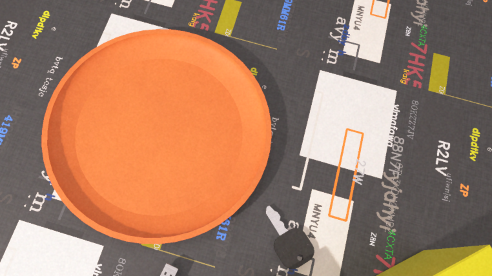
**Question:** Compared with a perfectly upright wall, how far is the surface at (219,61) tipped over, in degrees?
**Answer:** 60

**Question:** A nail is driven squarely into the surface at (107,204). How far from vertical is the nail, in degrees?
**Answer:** 17

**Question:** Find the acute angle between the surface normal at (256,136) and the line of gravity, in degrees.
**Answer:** 28

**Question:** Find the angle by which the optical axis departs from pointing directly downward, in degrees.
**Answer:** 20

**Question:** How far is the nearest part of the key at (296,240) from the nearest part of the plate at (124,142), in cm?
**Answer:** 1.5

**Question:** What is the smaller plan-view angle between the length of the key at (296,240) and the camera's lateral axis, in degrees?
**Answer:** 58

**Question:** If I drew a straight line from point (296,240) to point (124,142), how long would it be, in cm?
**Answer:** 13.1

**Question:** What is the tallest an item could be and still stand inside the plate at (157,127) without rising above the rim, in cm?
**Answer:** 1.0

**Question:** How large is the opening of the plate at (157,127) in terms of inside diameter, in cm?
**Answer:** 14.5

